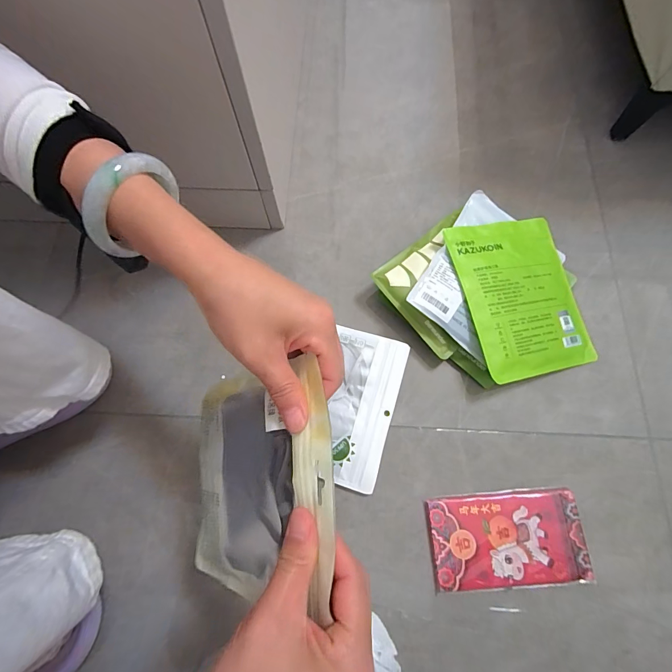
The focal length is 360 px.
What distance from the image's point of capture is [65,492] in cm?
42.4

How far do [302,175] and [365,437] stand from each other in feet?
1.346

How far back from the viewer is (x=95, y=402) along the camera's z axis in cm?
46.2

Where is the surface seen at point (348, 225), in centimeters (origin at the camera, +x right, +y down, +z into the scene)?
(1.9, -16.7, 54.1)

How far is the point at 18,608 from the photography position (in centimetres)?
23.1

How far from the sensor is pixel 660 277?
1.652 feet

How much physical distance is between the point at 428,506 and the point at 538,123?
62.9 cm

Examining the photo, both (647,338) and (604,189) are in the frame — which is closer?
(647,338)

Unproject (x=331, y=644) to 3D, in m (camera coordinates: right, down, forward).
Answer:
(-0.002, 0.147, 0.169)

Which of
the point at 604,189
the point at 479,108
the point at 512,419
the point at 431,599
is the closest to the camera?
the point at 431,599

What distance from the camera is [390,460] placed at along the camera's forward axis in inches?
17.01

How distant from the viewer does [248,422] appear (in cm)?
25.1

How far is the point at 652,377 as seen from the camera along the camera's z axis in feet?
1.526

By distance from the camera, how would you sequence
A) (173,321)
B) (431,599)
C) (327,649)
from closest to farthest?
(327,649), (431,599), (173,321)

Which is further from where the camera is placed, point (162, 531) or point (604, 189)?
point (604, 189)

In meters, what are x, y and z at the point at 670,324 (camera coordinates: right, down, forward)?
(0.454, -0.016, 0.483)

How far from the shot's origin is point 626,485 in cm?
42.4

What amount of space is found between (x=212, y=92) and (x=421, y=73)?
46.4 centimetres

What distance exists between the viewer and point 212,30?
28.2 centimetres

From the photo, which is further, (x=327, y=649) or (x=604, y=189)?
(x=604, y=189)

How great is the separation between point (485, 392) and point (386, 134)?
444 millimetres

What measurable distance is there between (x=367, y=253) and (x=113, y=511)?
0.463 metres

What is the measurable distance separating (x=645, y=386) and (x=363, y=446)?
378mm
